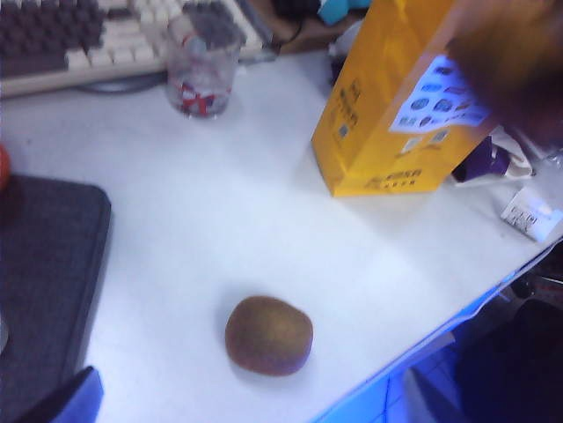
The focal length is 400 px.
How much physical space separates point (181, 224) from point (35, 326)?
0.15 m

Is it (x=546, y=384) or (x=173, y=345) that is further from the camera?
(x=546, y=384)

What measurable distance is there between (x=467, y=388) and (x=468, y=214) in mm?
860

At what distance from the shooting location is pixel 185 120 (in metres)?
0.47

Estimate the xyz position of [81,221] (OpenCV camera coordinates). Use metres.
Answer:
(-0.177, 0.008, 0.343)

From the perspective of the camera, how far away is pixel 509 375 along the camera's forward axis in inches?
40.91

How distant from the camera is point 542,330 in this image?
1.02m

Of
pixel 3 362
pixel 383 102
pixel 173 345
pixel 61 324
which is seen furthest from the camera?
pixel 383 102

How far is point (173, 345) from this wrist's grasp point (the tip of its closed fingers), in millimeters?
260

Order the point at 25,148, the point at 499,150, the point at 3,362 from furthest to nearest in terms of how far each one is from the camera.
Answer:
the point at 499,150
the point at 25,148
the point at 3,362

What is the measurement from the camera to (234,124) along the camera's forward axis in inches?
19.33

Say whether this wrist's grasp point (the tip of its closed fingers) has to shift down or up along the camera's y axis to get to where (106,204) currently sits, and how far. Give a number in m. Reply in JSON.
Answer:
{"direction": "up", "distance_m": 0.045}

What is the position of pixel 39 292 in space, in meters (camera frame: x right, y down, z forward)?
(-0.189, 0.060, 0.303)

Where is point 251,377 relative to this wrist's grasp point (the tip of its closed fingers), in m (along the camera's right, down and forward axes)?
(-0.022, 0.099, 0.237)

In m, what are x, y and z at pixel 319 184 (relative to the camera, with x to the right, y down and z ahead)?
(0.037, -0.033, 0.474)

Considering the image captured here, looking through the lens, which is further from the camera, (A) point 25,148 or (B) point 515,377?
(B) point 515,377

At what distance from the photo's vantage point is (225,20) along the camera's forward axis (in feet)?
1.63

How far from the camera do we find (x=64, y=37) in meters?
0.43

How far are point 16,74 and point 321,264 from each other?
14.18 inches

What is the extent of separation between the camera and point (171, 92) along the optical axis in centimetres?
46.7

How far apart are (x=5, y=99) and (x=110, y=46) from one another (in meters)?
0.12

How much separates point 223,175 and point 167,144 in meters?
0.07

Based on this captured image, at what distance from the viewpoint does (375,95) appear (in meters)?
0.37

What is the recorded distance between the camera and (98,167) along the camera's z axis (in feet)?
1.33

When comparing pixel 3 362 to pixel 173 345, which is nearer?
pixel 3 362

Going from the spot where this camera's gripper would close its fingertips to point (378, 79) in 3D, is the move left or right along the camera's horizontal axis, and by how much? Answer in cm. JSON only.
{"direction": "right", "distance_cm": 9.1}

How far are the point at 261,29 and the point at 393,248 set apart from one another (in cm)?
36.9
